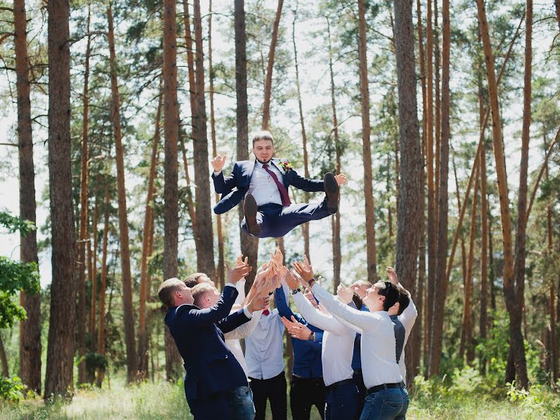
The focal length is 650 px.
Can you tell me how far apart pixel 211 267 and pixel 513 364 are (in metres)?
8.23

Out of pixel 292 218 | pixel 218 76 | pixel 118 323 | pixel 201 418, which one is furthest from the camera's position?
pixel 118 323

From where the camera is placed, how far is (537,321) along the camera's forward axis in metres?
30.9

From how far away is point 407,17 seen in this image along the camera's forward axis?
35.9 feet

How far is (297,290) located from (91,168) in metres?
18.5

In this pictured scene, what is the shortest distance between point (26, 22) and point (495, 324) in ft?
57.2

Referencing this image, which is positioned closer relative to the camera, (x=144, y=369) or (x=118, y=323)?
(x=144, y=369)

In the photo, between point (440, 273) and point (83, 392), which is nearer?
point (83, 392)

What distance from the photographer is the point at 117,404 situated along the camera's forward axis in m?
10.4

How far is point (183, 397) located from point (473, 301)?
2487cm

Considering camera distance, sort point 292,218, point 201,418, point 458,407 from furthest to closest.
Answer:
1. point 458,407
2. point 292,218
3. point 201,418

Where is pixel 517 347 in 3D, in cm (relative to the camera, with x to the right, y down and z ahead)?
(565, 327, 1568)

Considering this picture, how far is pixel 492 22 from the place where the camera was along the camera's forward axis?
2138cm

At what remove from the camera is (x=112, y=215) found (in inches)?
1101

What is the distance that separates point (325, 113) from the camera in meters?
26.2

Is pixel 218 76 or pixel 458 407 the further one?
pixel 218 76

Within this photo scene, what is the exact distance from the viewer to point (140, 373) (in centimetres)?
1632

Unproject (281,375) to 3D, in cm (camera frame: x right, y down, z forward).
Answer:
(2, 186, 733)

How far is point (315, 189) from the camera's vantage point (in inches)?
275

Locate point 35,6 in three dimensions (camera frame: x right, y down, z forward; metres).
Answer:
(-5.94, -4.94, 15.75)

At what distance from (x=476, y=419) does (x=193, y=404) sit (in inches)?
201

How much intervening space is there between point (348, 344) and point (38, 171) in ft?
64.5

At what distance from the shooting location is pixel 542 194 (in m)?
24.3
